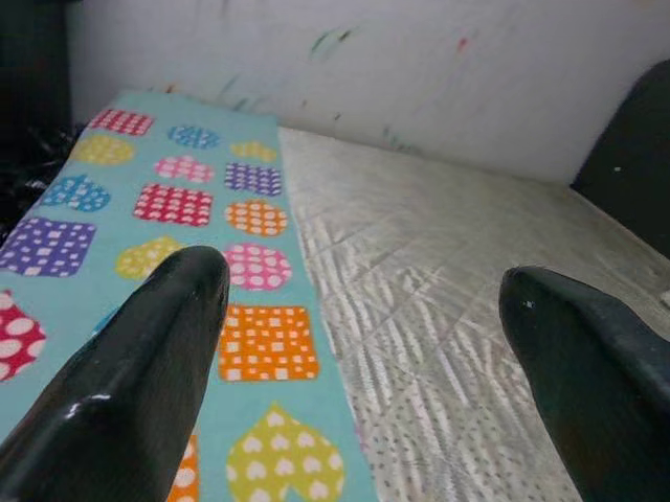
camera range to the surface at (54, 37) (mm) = 1027
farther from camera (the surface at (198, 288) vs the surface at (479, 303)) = surface at (479, 303)
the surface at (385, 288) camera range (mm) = 788
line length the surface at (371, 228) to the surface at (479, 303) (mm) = 284
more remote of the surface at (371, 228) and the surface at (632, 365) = surface at (371, 228)
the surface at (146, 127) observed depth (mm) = 1021
